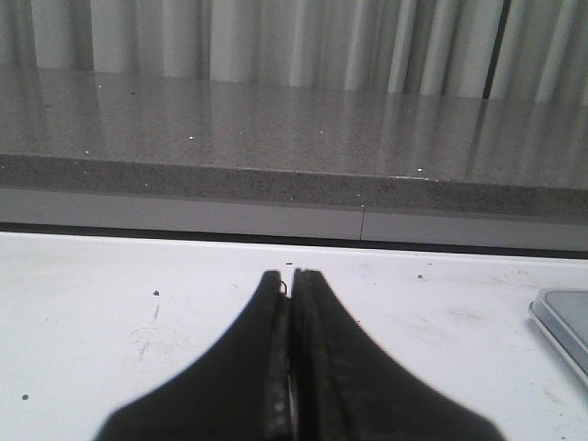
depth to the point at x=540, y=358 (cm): 39
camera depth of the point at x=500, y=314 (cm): 45
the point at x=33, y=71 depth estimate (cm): 105
